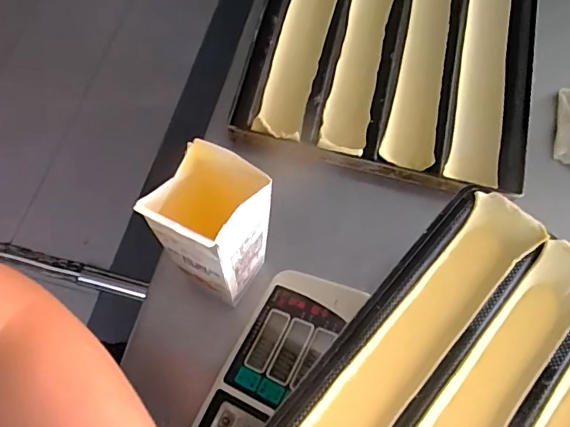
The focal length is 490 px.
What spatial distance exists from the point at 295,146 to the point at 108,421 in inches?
17.88

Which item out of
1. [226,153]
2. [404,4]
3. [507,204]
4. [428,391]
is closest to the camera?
[226,153]

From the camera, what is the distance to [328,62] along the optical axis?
0.704m

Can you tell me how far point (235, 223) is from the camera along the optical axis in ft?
1.271

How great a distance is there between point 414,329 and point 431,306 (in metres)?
0.029

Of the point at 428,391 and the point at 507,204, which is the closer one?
the point at 428,391

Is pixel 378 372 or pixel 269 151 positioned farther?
pixel 269 151

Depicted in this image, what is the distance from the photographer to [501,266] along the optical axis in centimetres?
47.5

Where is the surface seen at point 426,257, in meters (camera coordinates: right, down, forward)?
(0.137, 0.043, 0.479)

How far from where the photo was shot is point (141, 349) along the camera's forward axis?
64.7cm

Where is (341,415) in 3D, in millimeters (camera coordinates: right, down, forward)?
(49, 176, 429)

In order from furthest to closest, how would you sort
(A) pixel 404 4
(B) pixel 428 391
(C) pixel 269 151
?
(A) pixel 404 4, (C) pixel 269 151, (B) pixel 428 391

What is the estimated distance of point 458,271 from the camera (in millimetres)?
476

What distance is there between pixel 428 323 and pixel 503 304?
0.076 meters

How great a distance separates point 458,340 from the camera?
451 millimetres

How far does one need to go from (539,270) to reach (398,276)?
14.0 cm

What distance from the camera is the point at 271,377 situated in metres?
0.522

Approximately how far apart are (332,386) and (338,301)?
0.117 meters

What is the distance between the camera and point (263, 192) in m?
0.393

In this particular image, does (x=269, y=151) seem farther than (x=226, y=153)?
Yes

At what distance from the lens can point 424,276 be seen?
47.4 centimetres

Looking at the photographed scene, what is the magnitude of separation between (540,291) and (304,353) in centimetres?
24.1

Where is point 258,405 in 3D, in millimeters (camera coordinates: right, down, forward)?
(-27, 200, 512)
